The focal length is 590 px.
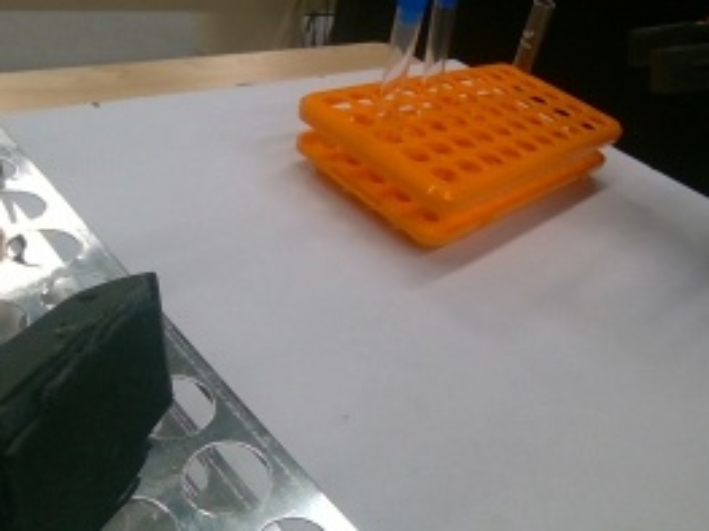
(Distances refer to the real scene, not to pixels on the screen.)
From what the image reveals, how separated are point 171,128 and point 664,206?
0.384m

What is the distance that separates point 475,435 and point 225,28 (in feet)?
5.903

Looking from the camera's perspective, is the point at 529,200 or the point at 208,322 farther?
the point at 529,200

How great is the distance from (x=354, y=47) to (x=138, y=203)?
425 millimetres

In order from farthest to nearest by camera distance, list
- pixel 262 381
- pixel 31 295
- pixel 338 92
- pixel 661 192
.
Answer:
pixel 661 192
pixel 338 92
pixel 262 381
pixel 31 295

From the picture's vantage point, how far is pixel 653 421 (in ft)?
0.894

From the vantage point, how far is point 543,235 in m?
0.392

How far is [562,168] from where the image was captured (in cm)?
41.8

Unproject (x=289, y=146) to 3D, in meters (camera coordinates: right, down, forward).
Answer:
(-0.044, -0.082, 0.412)

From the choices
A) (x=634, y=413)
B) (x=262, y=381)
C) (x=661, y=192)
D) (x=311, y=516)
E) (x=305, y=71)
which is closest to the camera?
(x=311, y=516)

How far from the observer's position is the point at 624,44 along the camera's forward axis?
1055 millimetres

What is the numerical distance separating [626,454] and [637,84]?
982 millimetres

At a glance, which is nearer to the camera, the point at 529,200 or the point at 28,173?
the point at 28,173

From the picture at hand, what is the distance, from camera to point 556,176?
41.1 cm

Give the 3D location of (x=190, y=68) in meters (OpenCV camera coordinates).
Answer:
(-0.142, -0.172, 0.525)

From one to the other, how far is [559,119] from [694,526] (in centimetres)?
29.8

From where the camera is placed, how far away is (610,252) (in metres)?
0.393

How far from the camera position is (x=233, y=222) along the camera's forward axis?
1.084ft

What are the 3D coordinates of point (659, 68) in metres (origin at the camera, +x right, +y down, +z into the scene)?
(0.173, -0.112, 0.323)

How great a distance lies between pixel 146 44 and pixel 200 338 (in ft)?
6.718

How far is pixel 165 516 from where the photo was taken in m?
0.121

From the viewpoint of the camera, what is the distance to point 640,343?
319 millimetres

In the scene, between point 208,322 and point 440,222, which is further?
point 440,222
